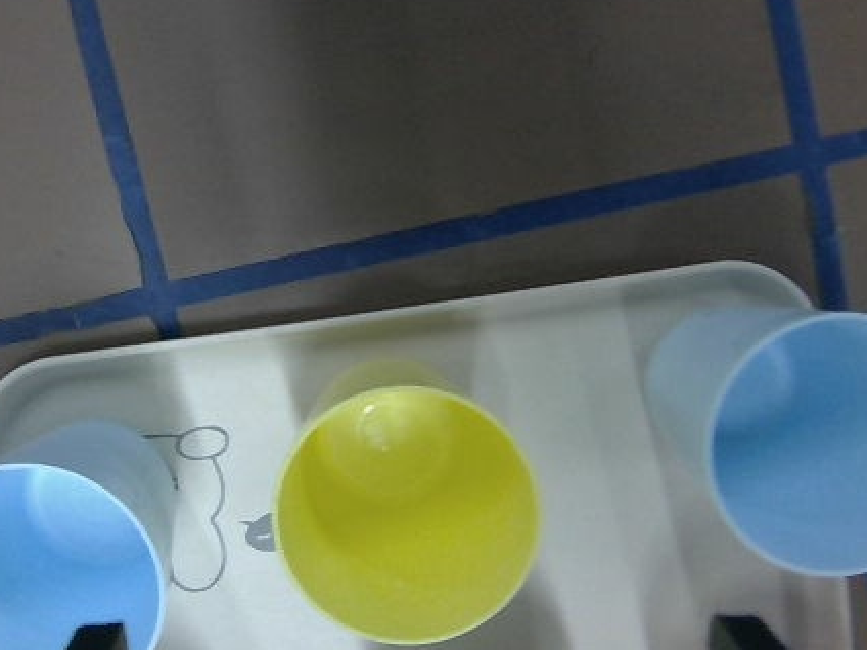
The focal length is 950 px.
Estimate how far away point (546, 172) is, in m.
0.337
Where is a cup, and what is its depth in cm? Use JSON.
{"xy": [820, 424], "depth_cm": 31.2}
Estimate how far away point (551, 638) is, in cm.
35.7
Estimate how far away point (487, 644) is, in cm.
35.7
